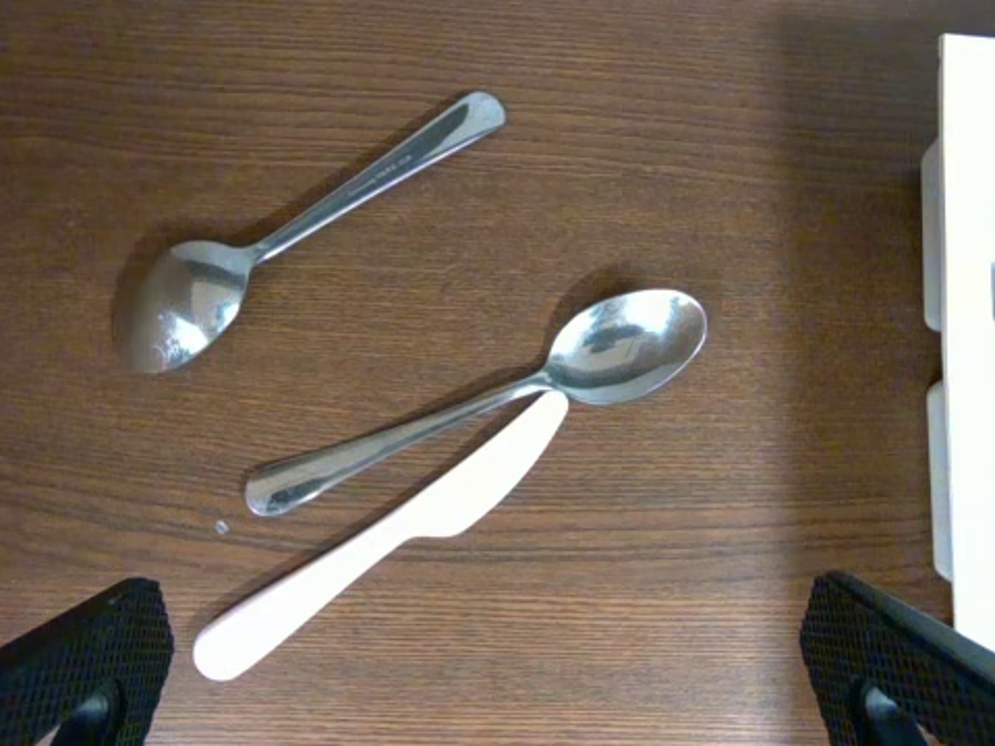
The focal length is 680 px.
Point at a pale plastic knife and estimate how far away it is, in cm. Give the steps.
Location: (256, 624)
Opposite edges: (199, 671), (560, 424)
Apparent size = sqrt((560 - 199)^2 + (671 - 424)^2) = 437 px
True size: about 17.2 cm
Distance = focal length * true size / apparent size = 680 * 17.2 / 437 = 26.8 cm
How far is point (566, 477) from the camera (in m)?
0.275
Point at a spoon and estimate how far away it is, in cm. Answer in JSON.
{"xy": [624, 345], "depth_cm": 27.8}
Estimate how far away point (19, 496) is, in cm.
26.7
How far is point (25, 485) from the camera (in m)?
0.268
